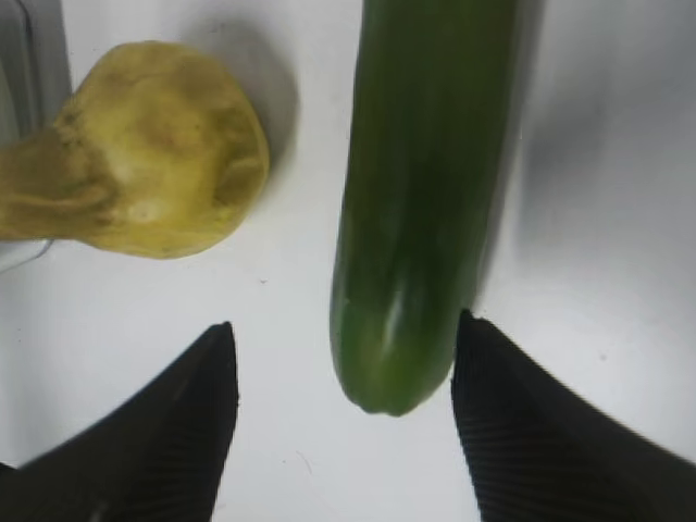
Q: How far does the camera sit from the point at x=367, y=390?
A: Approx. 15.7 cm
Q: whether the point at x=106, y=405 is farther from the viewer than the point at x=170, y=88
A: Yes
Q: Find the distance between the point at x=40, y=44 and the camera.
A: Approx. 24.7 cm
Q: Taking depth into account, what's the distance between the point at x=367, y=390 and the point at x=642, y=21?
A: Approx. 12.3 cm
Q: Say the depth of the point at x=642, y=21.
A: Approx. 13.6 cm
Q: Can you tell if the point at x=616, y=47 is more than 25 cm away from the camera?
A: No
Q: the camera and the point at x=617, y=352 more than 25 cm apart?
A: No
